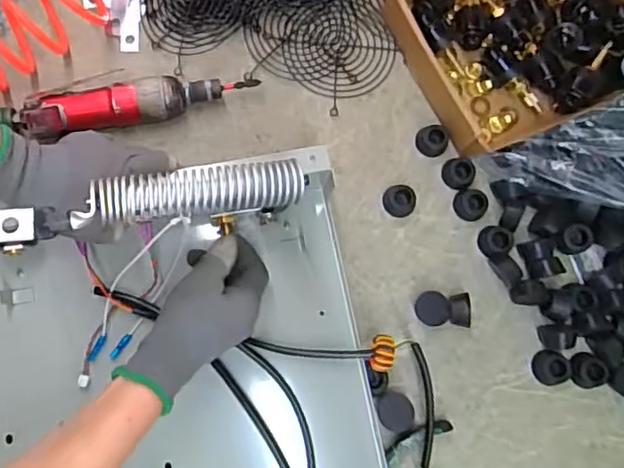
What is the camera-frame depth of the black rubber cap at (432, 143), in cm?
56.0
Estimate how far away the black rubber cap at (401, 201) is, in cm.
54.9
